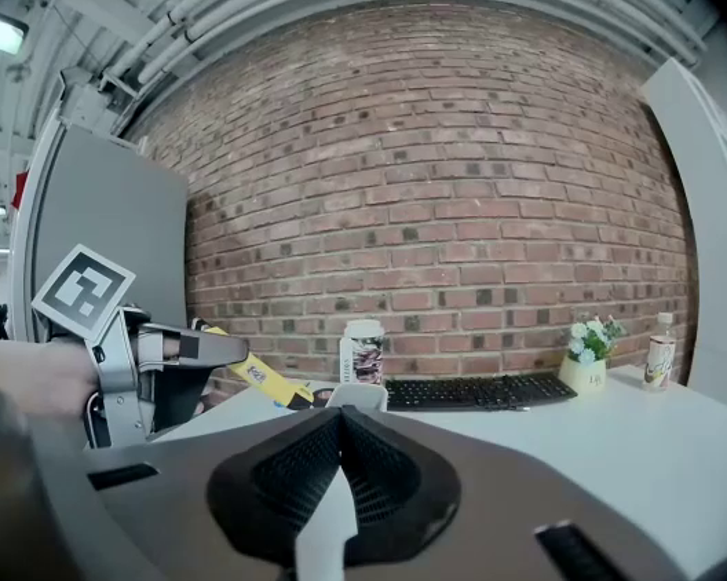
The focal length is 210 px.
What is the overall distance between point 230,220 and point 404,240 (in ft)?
1.937

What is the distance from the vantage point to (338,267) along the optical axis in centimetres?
56.9

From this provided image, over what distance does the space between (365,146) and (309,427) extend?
2.243 feet

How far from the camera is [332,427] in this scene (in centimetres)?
9.1

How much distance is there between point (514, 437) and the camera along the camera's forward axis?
0.880 ft

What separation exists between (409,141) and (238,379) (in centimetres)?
95.1

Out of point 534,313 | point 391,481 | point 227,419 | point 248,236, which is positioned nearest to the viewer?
point 391,481

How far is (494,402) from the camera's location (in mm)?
358

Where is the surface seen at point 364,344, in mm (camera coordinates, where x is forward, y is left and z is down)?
(416, -2, 111)

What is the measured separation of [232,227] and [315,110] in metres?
0.501

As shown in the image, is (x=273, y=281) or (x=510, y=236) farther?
(x=273, y=281)

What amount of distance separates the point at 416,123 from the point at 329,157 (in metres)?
0.281

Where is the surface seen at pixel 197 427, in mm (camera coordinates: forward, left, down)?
(295, 333, 277)

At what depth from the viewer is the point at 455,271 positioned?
519 millimetres

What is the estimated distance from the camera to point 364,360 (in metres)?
0.416

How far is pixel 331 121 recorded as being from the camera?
0.575 m

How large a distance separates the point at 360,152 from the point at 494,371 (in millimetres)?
721

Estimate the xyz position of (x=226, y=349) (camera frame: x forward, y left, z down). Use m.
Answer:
(0.173, 0.133, 0.056)

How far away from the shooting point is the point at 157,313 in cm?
48.0

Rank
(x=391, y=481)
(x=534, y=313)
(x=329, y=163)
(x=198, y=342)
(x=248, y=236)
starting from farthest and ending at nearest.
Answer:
(x=248, y=236) > (x=329, y=163) > (x=534, y=313) > (x=198, y=342) > (x=391, y=481)

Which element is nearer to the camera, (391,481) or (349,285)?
(391,481)

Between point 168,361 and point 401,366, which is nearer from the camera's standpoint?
point 168,361

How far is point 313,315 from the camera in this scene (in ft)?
1.909
